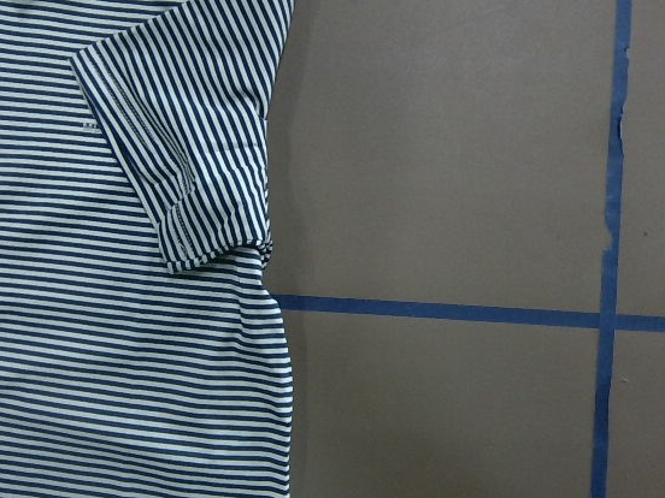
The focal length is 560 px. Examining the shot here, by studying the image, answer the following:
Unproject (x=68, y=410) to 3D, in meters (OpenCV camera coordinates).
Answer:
(-0.172, 0.105, 0.363)

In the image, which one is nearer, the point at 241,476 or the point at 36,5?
the point at 241,476

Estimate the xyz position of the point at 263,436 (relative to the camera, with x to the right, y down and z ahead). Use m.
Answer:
(-0.044, 0.119, 0.354)

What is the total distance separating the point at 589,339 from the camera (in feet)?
1.159

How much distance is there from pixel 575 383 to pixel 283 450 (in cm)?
19.1

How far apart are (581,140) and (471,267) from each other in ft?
0.357

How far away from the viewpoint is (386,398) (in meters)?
0.359

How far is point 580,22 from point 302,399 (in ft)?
1.004

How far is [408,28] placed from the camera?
36.9 cm

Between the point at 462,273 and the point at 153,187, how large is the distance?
0.210 metres

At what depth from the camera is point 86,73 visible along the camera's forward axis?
372 mm

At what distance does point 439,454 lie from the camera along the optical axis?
35.6 centimetres

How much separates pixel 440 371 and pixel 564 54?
22.1 cm

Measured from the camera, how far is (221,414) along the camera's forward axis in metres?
0.356

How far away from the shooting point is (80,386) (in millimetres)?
363

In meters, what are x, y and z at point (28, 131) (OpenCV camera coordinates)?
(-0.203, -0.078, 0.375)

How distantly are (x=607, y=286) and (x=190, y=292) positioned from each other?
0.269 meters

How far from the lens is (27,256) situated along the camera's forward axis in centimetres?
37.1

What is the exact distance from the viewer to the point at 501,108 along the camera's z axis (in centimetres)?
36.3
